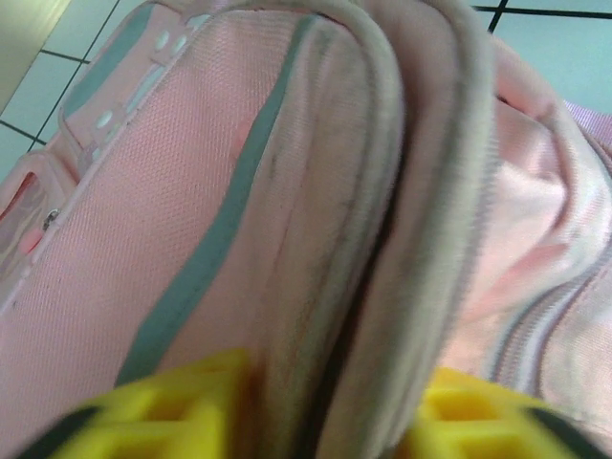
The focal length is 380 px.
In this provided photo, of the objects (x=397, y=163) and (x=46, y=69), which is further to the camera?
(x=46, y=69)

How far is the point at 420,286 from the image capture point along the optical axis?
61 millimetres

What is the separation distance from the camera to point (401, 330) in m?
0.060

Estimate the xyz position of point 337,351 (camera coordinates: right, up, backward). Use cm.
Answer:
(0.6, -2.2, -6.9)

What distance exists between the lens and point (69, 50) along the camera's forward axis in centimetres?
43.2

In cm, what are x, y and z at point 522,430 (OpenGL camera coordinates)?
(3.6, -3.3, -6.2)

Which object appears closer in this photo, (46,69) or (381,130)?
(381,130)

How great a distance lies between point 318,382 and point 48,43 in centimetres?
56.1

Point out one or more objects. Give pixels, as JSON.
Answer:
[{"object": "student bag", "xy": [142, 239]}]

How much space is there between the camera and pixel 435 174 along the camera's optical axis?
0.212 feet

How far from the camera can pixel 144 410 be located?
0.232ft

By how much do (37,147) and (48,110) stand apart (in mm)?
47

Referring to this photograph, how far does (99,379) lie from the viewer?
125 mm

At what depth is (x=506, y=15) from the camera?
22.8cm

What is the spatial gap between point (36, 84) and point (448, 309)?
1.764 feet

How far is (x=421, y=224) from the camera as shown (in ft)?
0.209

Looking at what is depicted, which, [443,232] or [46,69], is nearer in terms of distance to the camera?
[443,232]
